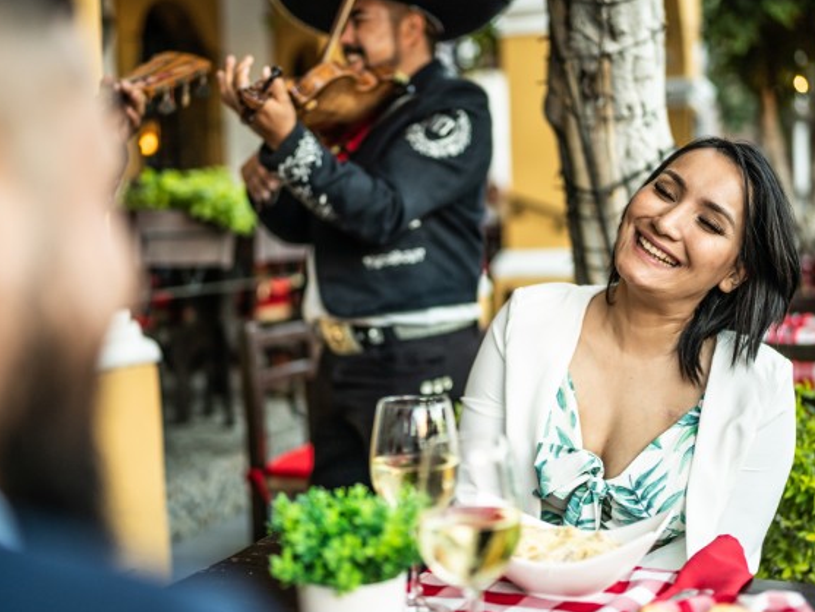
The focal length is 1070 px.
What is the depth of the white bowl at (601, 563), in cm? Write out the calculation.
Edge pixels: (504, 575), (672, 512)
True size ~ 25.1 cm
Apparent size = sqrt((672 - 504)**2 + (575 - 512)**2) = 179 px
Depth = focal length * true size / apparent size = 1070 * 25.1 / 179 = 150.0 cm
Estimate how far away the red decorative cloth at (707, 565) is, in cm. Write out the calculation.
Edge pixels: (663, 599), (729, 534)
True size ~ 13.4 cm
Apparent size = sqrt((729 - 663)**2 + (599 - 534)**2) = 93 px
Depth = focal length * true size / apparent size = 1070 * 13.4 / 93 = 154.2 cm
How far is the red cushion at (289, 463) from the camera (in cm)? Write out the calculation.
Edge pixels: (266, 464), (313, 464)
True size ~ 16.8 cm
Apparent size = 313 - 266 = 47 px
Depth = focal length * true size / apparent size = 1070 * 16.8 / 47 = 382.5 cm
